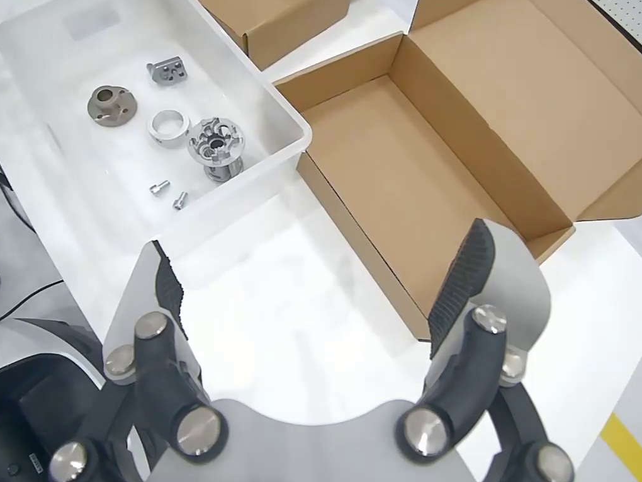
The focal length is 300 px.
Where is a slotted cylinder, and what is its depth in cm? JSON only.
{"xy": [217, 147], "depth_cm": 31.2}
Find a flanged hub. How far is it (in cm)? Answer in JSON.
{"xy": [112, 108], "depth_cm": 34.8}
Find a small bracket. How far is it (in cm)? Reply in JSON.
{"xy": [168, 70], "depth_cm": 37.7}
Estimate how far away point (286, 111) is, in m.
0.285
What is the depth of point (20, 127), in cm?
33.8
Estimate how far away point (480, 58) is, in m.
0.383
